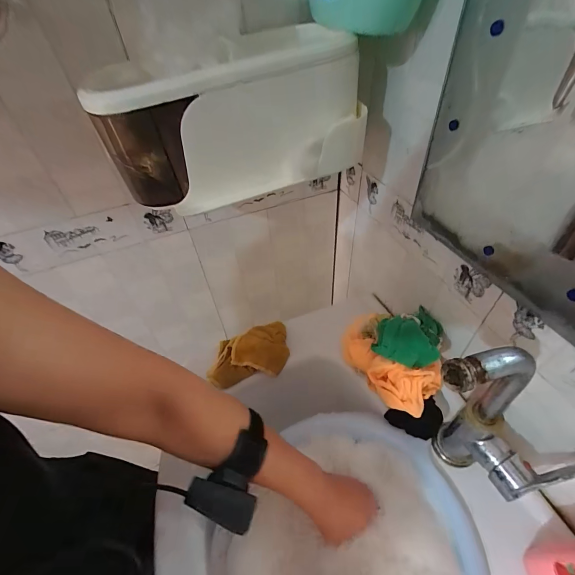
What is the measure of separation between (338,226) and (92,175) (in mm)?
450

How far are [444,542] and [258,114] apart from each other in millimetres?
521

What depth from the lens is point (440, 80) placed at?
0.336 m

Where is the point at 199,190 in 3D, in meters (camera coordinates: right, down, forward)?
(-0.103, -0.113, 0.365)

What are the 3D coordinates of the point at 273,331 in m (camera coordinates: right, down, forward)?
(-0.025, 0.077, 0.546)

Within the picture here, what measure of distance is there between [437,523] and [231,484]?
0.251 m

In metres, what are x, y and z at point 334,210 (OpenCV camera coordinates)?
(0.099, -0.161, 0.655)

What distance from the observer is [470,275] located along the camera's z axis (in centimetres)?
39.0

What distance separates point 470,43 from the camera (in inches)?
11.82

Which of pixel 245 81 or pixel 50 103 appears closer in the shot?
pixel 245 81

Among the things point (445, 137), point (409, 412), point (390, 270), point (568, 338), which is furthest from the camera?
point (390, 270)

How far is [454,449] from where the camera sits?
1.370 ft

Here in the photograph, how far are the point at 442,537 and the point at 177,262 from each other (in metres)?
0.560

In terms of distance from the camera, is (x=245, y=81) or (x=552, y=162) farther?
(x=552, y=162)

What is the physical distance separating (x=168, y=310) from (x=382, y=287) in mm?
433

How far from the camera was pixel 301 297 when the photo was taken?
0.746m

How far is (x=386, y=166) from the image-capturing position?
1.563ft

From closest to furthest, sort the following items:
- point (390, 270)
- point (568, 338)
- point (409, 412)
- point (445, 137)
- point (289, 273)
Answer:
point (568, 338)
point (445, 137)
point (409, 412)
point (390, 270)
point (289, 273)

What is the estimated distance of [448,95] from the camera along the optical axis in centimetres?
33.6

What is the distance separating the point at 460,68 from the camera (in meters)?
0.316

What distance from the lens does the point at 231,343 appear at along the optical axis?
54.4 centimetres

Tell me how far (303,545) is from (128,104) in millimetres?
512

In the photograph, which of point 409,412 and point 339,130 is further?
point 409,412
